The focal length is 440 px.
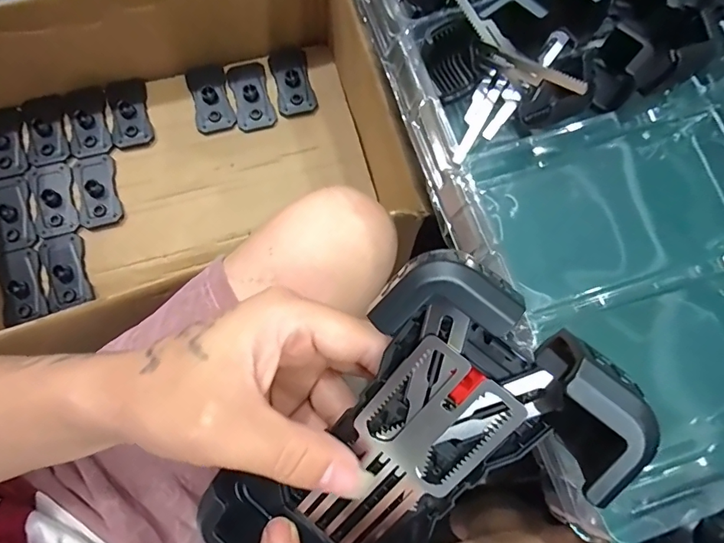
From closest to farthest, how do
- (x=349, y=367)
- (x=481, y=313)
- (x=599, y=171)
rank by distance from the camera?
1. (x=481, y=313)
2. (x=349, y=367)
3. (x=599, y=171)

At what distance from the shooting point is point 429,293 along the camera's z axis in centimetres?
12.7

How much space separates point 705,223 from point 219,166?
578 millimetres

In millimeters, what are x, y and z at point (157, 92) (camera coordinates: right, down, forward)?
(-325, -282, 671)

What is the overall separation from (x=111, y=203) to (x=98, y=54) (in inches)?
8.84

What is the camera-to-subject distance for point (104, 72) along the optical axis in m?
0.662

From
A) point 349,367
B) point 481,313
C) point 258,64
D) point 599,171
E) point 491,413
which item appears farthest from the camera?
point 258,64

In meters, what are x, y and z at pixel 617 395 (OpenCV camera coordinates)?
(0.066, 0.032, 0.120)

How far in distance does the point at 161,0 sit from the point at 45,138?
273 millimetres

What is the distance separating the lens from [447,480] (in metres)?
0.165

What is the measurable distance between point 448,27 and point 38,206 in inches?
24.73

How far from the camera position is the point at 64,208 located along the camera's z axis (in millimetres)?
614

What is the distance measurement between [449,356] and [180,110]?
0.659 meters

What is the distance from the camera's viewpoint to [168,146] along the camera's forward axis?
0.656m

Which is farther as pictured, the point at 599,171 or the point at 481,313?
the point at 599,171

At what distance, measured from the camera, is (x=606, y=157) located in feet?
1.134

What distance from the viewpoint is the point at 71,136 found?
0.635 meters

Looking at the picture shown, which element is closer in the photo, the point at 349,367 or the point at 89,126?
the point at 349,367

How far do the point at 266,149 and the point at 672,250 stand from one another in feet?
1.744

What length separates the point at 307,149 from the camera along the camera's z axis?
26.69 inches

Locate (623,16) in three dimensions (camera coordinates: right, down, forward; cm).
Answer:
(16.4, -16.1, 29.2)

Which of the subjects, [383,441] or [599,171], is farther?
[599,171]

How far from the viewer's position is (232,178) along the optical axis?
0.665 m
